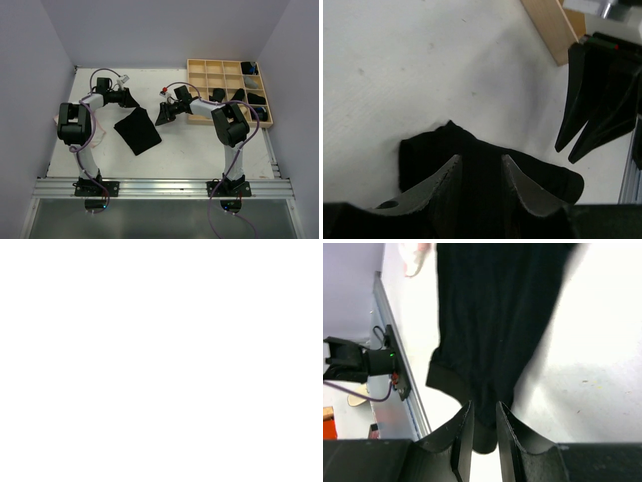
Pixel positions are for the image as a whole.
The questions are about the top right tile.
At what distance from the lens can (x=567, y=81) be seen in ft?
1.277

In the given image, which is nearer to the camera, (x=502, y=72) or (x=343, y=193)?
(x=343, y=193)

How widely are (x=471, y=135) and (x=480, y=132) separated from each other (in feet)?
0.049

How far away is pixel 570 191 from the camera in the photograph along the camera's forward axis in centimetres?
32.1

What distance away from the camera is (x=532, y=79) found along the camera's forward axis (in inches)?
12.90

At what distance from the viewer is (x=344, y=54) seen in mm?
184

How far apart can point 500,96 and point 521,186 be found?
7.90 inches

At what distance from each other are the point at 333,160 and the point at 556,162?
277 millimetres

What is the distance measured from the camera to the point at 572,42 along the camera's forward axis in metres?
0.339

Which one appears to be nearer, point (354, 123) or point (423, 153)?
point (354, 123)

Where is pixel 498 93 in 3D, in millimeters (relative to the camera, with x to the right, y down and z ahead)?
(20, -33, 281)

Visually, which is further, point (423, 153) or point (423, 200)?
point (423, 153)

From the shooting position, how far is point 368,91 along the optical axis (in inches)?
7.45

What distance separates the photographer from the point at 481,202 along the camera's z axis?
23.7 cm

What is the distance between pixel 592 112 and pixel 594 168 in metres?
0.208

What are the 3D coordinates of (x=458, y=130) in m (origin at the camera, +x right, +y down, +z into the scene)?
(-0.025, 0.012, 0.233)

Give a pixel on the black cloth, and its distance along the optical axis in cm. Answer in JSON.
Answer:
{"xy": [422, 147], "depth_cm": 20.7}

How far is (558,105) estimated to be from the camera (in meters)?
0.360
